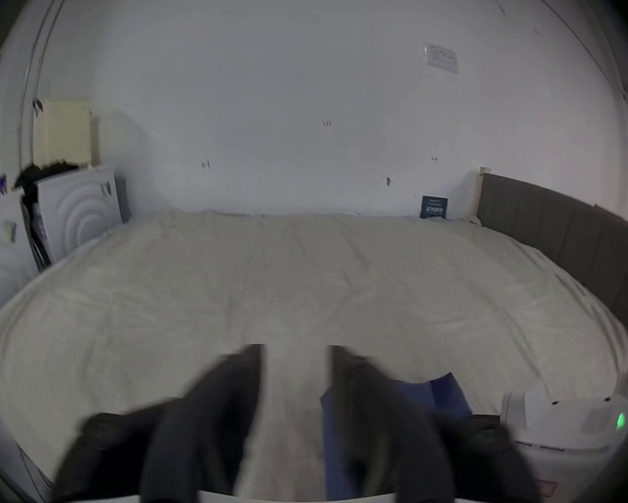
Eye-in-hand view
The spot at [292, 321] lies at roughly 36.9 cm from the camera.
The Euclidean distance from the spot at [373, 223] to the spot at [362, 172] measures 30.9 cm.
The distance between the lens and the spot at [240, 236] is 72.9 cm.
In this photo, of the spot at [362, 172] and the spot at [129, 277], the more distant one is the spot at [362, 172].
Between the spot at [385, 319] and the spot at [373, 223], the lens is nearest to the spot at [385, 319].
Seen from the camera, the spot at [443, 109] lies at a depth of 94.1 cm.
